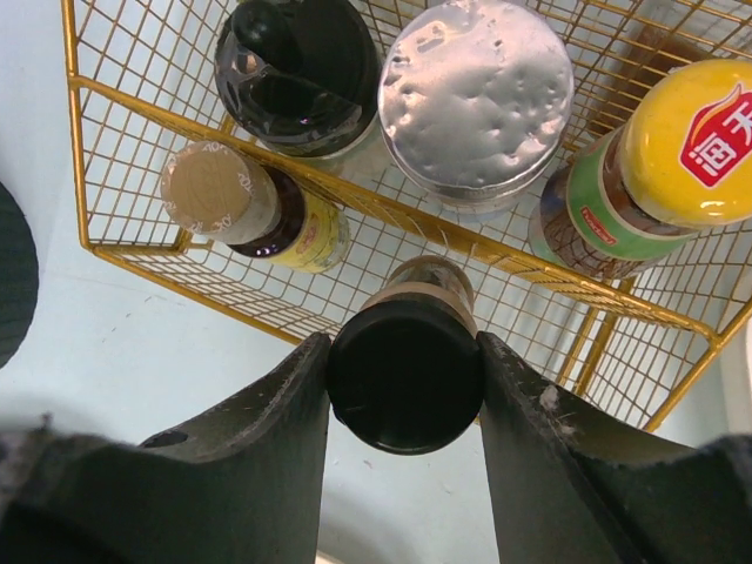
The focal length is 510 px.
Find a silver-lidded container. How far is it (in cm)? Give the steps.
Location: (477, 71)
Opposite edges: (399, 34), (549, 160)
Apparent size = sqrt((549 - 399)^2 + (160 - 34)^2) = 196 px
Actual size: about 5.7 cm
Distance from the camera = focal length * actual size / apparent size = 510 * 5.7 / 196 = 14.8 cm
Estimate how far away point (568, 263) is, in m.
0.197
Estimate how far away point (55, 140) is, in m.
0.355
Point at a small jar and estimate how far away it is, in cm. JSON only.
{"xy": [698, 163], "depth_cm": 9.9}
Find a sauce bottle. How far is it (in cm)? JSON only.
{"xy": [235, 200], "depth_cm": 14.9}
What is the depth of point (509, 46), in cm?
14.2
